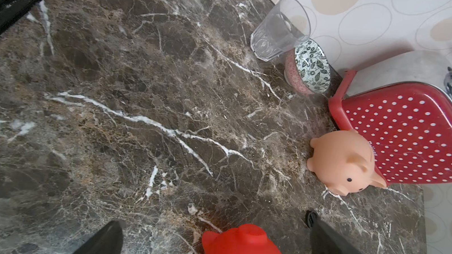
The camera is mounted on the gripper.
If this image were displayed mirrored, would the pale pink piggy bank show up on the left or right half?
left
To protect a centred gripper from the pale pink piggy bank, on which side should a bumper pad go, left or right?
right
